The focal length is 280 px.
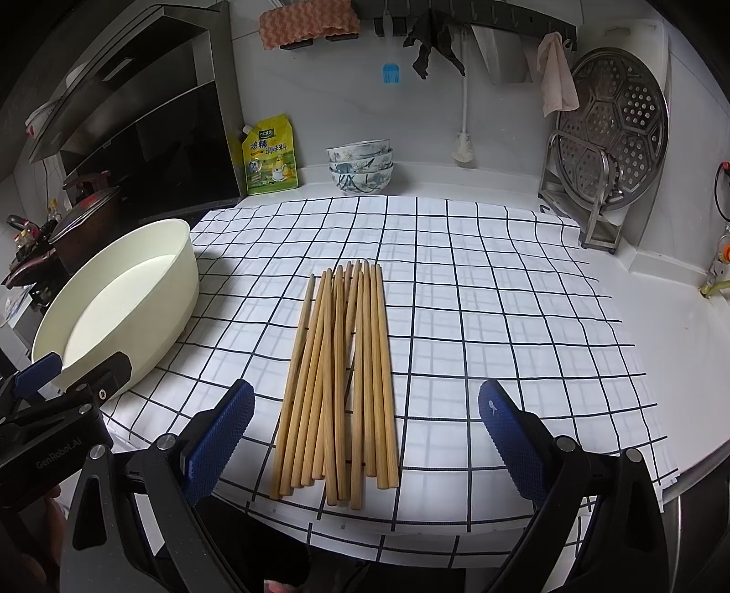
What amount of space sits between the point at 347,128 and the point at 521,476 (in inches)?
23.88

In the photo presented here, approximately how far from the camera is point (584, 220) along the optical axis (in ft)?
1.155

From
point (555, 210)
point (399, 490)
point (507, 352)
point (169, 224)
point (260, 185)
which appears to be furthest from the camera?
point (260, 185)

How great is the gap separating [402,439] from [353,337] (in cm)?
10.3

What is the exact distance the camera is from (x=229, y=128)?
0.447 metres

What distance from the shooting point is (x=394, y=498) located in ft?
0.489

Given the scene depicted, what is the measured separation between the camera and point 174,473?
52mm

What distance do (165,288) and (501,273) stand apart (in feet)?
1.186

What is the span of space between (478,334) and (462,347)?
23 millimetres

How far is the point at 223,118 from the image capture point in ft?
1.362

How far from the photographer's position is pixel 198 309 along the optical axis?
11.50 inches

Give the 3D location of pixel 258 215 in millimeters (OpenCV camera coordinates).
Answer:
(-191, -168, 448)

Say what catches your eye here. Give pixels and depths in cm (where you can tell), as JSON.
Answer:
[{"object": "wooden chopsticks", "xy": [340, 378], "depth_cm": 21.5}, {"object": "black-and-white checked cloth", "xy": [502, 319], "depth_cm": 25.4}, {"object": "yellow seasoning pouch", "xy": [269, 157], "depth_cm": 52.3}, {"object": "perforated metal steamer tray", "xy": [613, 127]}]

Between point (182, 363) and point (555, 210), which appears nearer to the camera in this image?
point (182, 363)

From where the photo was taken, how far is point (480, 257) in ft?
1.085

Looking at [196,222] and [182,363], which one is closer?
[182,363]

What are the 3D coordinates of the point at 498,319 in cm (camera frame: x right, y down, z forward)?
(13.0, 0.8, 25.5)

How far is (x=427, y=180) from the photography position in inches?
20.96
